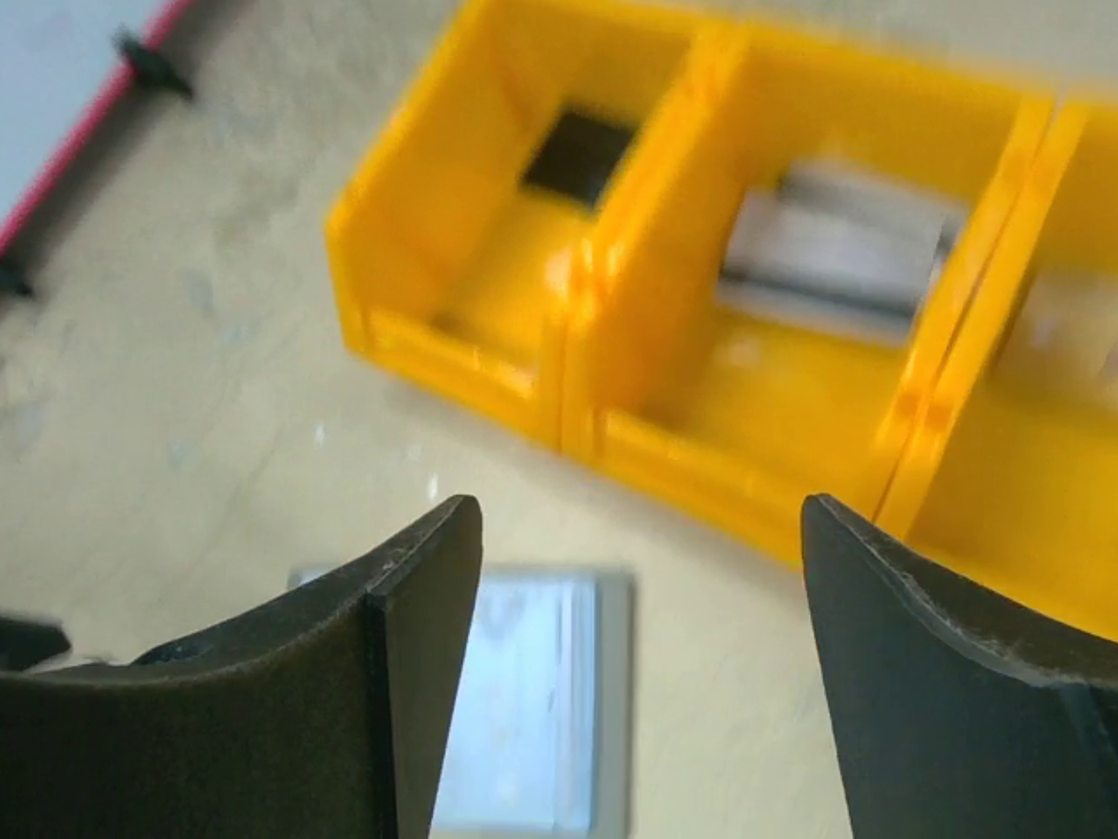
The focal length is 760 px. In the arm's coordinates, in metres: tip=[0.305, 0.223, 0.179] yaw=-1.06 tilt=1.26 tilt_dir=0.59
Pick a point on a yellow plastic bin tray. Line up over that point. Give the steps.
Yellow plastic bin tray: at (739, 411)
Going straight down, the gripper lands at: (746, 612)
Offset right in the picture ≈ 0.002 m
Offset up in the picture ≈ 0.083 m
Picture right, in the arm's axes = (cos(yaw), sin(yaw)) = (cos(-1.06), sin(-1.06)) = (0.489, -0.872)
Picture up, in the arm's axes = (-sin(yaw), cos(yaw)) = (0.872, 0.489)
Move = offset right × picture right + offset up × picture up = 0.002 × (0.489, -0.872) + 0.083 × (0.872, 0.489) = (0.073, 0.039) m
Target = tip + move = (0.305, 0.223) + (0.073, 0.039) = (0.378, 0.262) m
Length of the move = √(0.073² + 0.039²) = 0.083 m
Lined up to begin with (within 0.02 m)? 0.083 ≥ 0.02, so no
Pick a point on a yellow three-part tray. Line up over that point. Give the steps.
Yellow three-part tray: at (523, 298)
Going straight down, the gripper lands at: (746, 612)
Offset right in the picture ≈ -0.100 m
Offset up in the picture ≈ 0.151 m
Picture right, in the arm's axes = (cos(yaw), sin(yaw)) = (cos(-1.06), sin(-1.06)) = (0.489, -0.872)
Picture up, in the arm's axes = (-sin(yaw), cos(yaw)) = (0.872, 0.489)
Move = offset right × picture right + offset up × picture up = -0.100 × (0.489, -0.872) + 0.151 × (0.872, 0.489) = (0.083, 0.161) m
Target = tip + move = (0.305, 0.223) + (0.083, 0.161) = (0.388, 0.384) m
Length of the move = √(0.083² + 0.161²) = 0.181 m
Lined up to begin with (within 0.02 m)? 0.181 ≥ 0.02, so no
